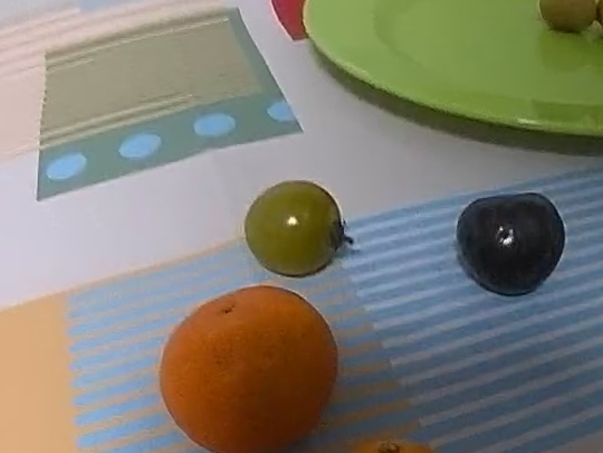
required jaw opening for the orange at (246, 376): 40 mm
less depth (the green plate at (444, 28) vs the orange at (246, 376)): the orange
